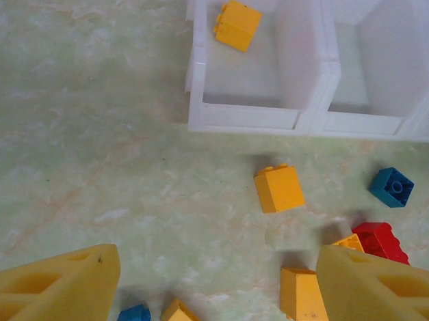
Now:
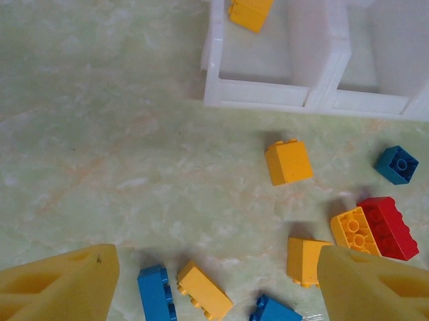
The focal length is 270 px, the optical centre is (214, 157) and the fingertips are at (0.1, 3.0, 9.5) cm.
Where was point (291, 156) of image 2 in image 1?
[281, 183]
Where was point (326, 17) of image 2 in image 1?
[314, 38]
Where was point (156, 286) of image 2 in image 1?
out of view
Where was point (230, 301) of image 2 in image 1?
out of view
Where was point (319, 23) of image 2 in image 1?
[307, 44]
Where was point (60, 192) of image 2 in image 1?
[32, 228]
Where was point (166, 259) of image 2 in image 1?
[149, 298]
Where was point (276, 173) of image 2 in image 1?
[266, 200]
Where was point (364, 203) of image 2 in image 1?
[359, 229]
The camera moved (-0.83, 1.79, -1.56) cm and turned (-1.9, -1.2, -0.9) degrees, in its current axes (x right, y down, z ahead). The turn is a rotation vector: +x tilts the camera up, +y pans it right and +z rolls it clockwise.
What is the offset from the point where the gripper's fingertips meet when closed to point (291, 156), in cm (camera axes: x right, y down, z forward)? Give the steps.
In image 1: (281, 183)
Lens distortion: small
With the camera's turn undone = (281, 183) rotated by (1.9, 1.2, 0.9) degrees = (286, 175)
Shift in y = 175 − 156 = 19 px
Pixels from centre = 175 − 157 = 18 px
Depth = (focal length × move down − pixels from centre × move ahead) ÷ shift = (270 × 1.79 − 18 × (-1.56)) ÷ 19 = (483.3 − (-28.08)) ÷ 19 = 511.38 ÷ 19 = 26.9 cm
Right of the camera = (x − centre x) × depth ÷ focal length = (291 − 214) × 26.9 ÷ 270 = 7.7 cm
Down from the camera = (y − centre y) × depth ÷ focal length = (156 − 157) × 26.9 ÷ 270 = -0.1 cm
Offset = (right, down, depth) − fingertips = (7.7, -0.1, 26.9) − (0.1, 3.0, 9.5) = (7.6, -3.1, 17.4) cm
Between the fingers? no
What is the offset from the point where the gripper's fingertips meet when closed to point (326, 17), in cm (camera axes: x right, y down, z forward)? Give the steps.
In image 1: (314, 38)
Lens distortion: small
With the camera's turn undone = (314, 38) rotated by (1.9, 1.2, 0.9) degrees = (324, 28)
Shift in y = 28 − 17 = 11 px
Pixels from centre = 28 − 157 = -129 px
Depth = (focal length × move down − pixels from centre × move ahead) ÷ shift = (270 × 1.79 − (-129) × (-1.56)) ÷ 11 = (483.3 − 201.24) ÷ 11 = 282.06 ÷ 11 = 25.6 cm
Right of the camera ≈ 10.7 cm
Down from the camera ≈ -13.5 cm
Offset = (right, down, depth) − fingertips = (10.7, -13.5, 25.6) − (0.1, 3.0, 9.5) = (10.6, -16.5, 16.1) cm
Between the fingers? no
